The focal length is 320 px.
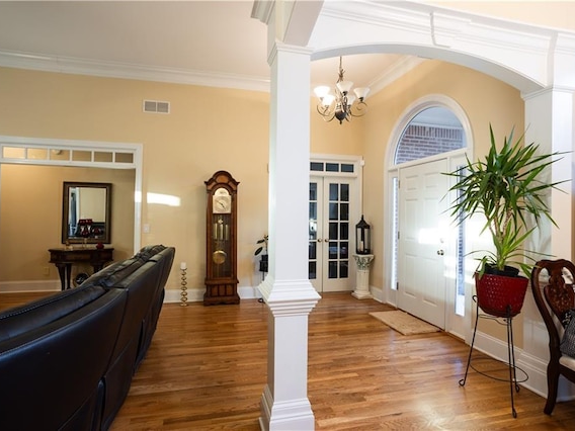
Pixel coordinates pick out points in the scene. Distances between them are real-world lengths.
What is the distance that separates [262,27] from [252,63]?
93cm

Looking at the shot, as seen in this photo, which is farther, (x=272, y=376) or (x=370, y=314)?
(x=370, y=314)

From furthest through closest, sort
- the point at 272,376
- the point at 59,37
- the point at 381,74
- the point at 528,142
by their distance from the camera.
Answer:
the point at 381,74, the point at 59,37, the point at 528,142, the point at 272,376

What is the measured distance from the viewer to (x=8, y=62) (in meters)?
4.06

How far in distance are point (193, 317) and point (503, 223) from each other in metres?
3.44

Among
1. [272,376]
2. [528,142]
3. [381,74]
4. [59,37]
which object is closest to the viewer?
[272,376]

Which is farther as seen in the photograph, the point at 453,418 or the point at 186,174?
the point at 186,174

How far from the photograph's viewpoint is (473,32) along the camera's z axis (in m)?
2.28

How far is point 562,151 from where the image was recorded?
95.8 inches

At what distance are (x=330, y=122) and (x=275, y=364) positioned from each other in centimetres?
430

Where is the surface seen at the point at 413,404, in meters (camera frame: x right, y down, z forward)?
(0.87, 1.31, 2.23)

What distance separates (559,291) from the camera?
2263 millimetres

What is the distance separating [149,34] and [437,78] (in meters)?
3.37

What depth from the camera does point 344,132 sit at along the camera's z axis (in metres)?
5.43

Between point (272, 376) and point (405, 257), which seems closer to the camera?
point (272, 376)

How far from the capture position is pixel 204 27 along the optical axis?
134 inches

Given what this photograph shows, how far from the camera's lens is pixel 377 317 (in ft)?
13.5

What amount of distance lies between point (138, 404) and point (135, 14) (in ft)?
11.6

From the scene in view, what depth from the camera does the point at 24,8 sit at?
3075 mm

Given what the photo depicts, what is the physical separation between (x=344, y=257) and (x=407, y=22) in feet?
13.1

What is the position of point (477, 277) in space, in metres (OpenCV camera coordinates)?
(1.42, 0.47, 2.43)

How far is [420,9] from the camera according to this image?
2.09 m

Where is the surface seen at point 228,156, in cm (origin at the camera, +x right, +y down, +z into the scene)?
(-92, -92, 487)
